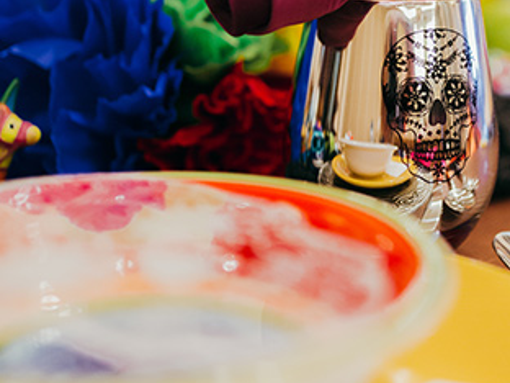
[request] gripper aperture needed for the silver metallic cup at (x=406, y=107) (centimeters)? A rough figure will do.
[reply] Around 10 centimeters.
